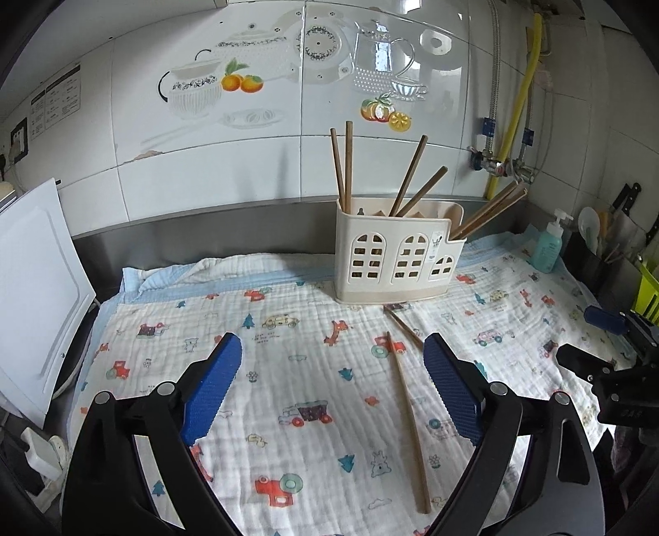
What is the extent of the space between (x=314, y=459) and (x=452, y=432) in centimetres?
14.6

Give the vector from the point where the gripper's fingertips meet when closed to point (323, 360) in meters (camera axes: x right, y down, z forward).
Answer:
(-0.011, 0.077, 0.158)

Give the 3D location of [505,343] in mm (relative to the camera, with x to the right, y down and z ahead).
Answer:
(260, 116, 303)

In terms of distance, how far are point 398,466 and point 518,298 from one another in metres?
0.374

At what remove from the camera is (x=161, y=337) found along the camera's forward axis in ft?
0.947

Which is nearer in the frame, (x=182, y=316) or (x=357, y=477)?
(x=357, y=477)

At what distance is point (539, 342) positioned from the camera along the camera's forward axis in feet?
0.966

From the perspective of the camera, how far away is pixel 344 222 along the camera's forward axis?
0.303 meters

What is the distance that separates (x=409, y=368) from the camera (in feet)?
0.918

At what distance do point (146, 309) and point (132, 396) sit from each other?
0.526 feet

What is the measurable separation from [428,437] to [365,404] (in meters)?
0.079

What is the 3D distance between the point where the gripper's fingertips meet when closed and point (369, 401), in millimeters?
164

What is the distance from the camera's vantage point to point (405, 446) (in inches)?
7.83

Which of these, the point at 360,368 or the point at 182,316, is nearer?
the point at 360,368

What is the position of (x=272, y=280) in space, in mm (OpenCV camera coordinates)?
(-97, 24, 407)

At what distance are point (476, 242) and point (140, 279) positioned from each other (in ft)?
2.401

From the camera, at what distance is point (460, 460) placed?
6.94 inches

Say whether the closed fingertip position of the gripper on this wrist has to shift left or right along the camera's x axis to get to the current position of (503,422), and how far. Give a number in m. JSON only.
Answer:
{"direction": "right", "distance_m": 0.051}

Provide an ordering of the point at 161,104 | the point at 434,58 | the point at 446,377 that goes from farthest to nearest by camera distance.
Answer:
the point at 434,58, the point at 161,104, the point at 446,377

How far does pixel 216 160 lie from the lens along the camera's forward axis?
35.0 centimetres

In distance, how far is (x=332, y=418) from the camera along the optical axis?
8.93 inches

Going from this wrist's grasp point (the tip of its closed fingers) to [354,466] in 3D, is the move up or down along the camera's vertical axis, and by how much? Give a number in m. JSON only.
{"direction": "down", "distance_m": 0.152}

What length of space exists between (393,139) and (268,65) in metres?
0.250

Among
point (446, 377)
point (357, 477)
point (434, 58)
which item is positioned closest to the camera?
point (446, 377)

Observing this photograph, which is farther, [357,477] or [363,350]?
[363,350]

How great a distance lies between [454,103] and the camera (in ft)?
1.258

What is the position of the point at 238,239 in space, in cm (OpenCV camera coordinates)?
(-16.0, -4.5, 40.9)
